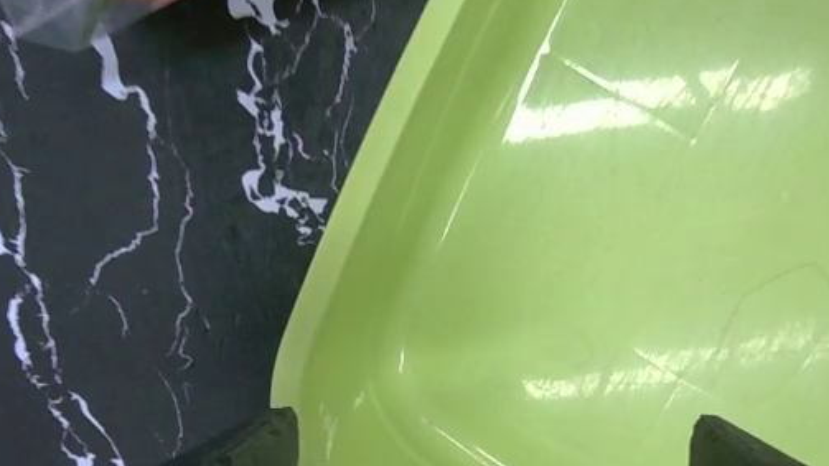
Question: distance gripper fingertips→the lime-green plastic tray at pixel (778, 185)?
Answer: 7.4 inches

